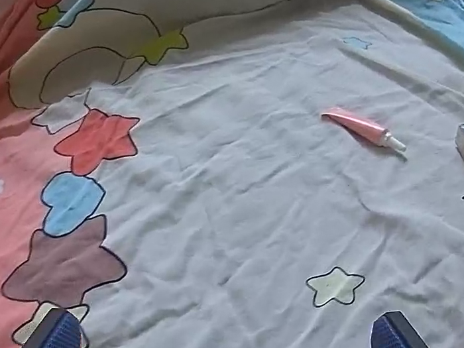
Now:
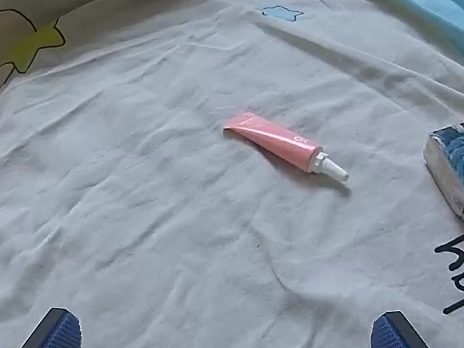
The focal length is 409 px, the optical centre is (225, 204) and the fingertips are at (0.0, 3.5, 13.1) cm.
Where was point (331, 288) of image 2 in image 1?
[397, 211]
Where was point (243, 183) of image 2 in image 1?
[336, 148]
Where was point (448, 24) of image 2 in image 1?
out of view
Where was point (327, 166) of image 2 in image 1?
[392, 141]
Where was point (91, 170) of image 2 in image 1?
[227, 133]
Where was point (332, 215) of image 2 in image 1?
[396, 172]
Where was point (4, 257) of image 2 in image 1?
[155, 186]
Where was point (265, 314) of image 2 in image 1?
[354, 225]
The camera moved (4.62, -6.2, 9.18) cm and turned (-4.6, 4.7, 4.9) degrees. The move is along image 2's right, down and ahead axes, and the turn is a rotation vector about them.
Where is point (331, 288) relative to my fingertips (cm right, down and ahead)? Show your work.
In image 1: (397, 211)
Lens distortion: noticeable, but triangulation still works here
Corrected for the turn = (397, 211) rotated by (4.6, -4.7, -4.9) degrees = (358, 166)
Disparity in y = 166 − 288 = -122 px
Pixels from centre = 166 − 204 = -38 px
Depth = (focal length × move down − pixels from centre × move ahead) / disparity = (409 × (-6.2) − (-38) × 9.18) / (-122) = (-2535.8 − (-348.84)) / (-122) = -2186.96 / (-122) = 17.9 cm
Right of the camera ≈ 4.9 cm
Down from the camera ≈ 3.8 cm
From the fingertips = (right, down, depth) − fingertips = (4.9, 3.8, 17.9) − (0.0, 3.5, 13.1) = (4.9, 0.3, 4.8) cm
Would closing now pinch that exact spot? no
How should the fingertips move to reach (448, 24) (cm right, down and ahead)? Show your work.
In image 1: out of view, so can't triangulate
Depth by eye ≈ 24.0 cm
Right of the camera ≈ 16.0 cm
Down from the camera ≈ -12.9 cm
From the fingertips = (right, down, depth) − fingertips = (16.0, -12.9, 24.0) − (0.0, 3.5, 13.1) = (16.0, -16.4, 10.9) cm
Would closing now pinch that exact spot? no
